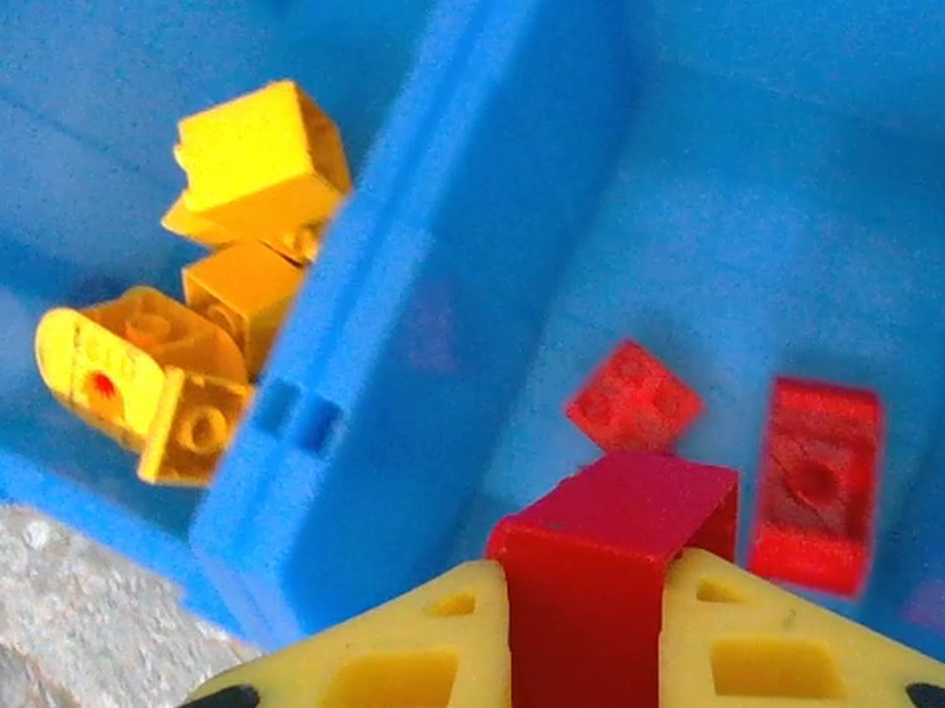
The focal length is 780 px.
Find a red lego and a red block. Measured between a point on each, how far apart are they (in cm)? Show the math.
Red lego: pixel (635, 406), depth ~ 24.1 cm
Red block: pixel (816, 486), depth ~ 22.6 cm
Difference across the image ~ 5.6 cm
Depth difference = 24.1 - 22.6 = 1.5 cm
Distance = sqrt(difference across the image**2 + depth difference**2) = sqrt(5.6**2 + 1.5**2) = 5.8 cm
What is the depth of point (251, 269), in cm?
26.6
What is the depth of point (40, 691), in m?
0.273
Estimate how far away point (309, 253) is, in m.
0.275
